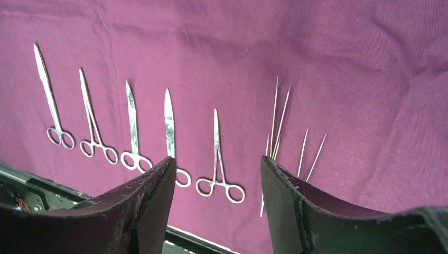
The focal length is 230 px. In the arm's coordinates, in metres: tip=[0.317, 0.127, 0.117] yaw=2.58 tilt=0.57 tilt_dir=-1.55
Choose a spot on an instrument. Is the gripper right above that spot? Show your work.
Instrument: at (63, 135)
Going straight down, the gripper lands at: (251, 113)
Offset right in the image ≈ -0.298 m
Offset up in the image ≈ -0.075 m
Image right, in the arm's axes = (cos(yaw), sin(yaw)) = (cos(2.58), sin(2.58)) = (-0.846, 0.533)
Image up, in the arm's axes = (-sin(yaw), cos(yaw)) = (-0.533, -0.846)
Move = offset right * image right + offset up * image up = -0.298 * (-0.846, 0.533) + (-0.075) * (-0.533, -0.846) = (0.292, -0.095) m
Goal = tip + move = (0.317, 0.127) + (0.292, -0.095) = (0.609, 0.032) m
Distance to move = sqrt(0.292^2 + (-0.095)^2) = 0.307 m
Lined up (within 0.02 m)? 0.307 >= 0.02, so no
